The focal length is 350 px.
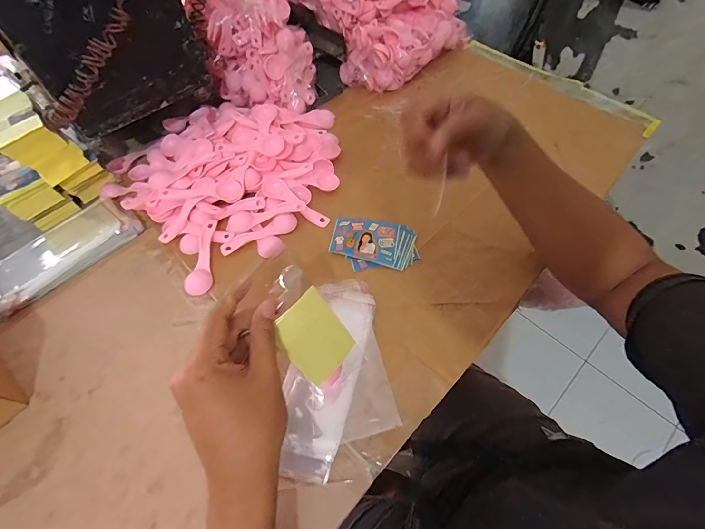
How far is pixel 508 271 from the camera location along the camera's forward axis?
1.516 ft

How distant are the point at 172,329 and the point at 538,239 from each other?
1.537 ft

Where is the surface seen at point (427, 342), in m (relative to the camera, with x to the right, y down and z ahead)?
(0.090, 0.092, 0.414)

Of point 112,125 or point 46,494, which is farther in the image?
point 112,125

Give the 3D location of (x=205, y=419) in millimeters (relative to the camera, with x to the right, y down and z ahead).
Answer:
(-100, 106, 243)

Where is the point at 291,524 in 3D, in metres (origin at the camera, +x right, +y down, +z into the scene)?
(-0.056, 0.242, 0.333)

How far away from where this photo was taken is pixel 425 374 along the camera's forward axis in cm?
39.3

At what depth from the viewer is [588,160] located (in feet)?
2.046

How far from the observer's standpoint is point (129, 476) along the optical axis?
0.361m

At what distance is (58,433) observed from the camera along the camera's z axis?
0.388 meters

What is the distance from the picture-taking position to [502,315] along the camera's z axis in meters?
0.432

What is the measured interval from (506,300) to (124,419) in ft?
1.524

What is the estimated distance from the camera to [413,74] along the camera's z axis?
69.3 cm

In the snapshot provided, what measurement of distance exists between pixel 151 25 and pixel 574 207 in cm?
58.5

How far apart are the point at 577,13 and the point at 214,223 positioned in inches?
42.36

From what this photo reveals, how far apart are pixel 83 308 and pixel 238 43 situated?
0.472 metres

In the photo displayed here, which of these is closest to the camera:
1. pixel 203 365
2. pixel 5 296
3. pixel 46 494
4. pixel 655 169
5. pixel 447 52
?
pixel 203 365

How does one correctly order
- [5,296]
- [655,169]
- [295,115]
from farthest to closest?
[655,169]
[295,115]
[5,296]

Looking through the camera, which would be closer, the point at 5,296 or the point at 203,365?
the point at 203,365

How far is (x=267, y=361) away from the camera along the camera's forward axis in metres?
0.277

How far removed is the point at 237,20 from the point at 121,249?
1.331 ft

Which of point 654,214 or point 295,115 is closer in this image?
point 295,115

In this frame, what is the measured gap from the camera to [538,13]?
3.169ft
